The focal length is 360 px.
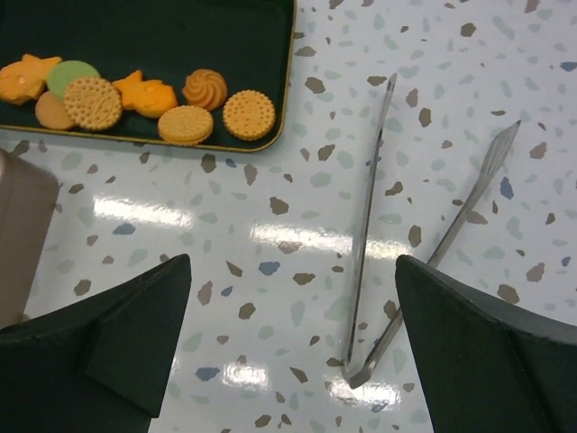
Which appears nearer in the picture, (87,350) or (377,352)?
(87,350)

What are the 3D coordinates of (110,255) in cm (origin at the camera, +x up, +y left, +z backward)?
(-3.0, 16.5, -31.4)

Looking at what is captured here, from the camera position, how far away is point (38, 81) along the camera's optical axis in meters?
0.324

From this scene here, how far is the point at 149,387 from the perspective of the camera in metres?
0.108

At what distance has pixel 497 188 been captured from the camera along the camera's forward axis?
337 millimetres

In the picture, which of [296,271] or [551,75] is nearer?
[296,271]

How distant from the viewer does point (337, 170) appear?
33.5 centimetres

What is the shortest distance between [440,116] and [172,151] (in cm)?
26.2

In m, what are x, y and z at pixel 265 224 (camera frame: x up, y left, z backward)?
(-0.002, 0.027, -0.323)

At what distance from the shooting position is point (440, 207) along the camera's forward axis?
1.087 ft

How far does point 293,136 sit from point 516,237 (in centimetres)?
23.0

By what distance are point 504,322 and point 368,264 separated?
241mm

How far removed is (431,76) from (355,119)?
0.093 meters

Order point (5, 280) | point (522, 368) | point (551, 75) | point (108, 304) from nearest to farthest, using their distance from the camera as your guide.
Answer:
point (522, 368)
point (108, 304)
point (5, 280)
point (551, 75)

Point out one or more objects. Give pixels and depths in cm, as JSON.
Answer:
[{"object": "dark green tray", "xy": [270, 54], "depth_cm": 35.2}, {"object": "speckled bench", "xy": [270, 225], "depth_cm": 32.3}, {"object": "cookies", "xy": [135, 95], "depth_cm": 32.2}]

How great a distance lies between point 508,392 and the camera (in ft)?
0.239

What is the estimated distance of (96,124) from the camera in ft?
1.034

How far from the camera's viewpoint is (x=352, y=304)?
0.313 m
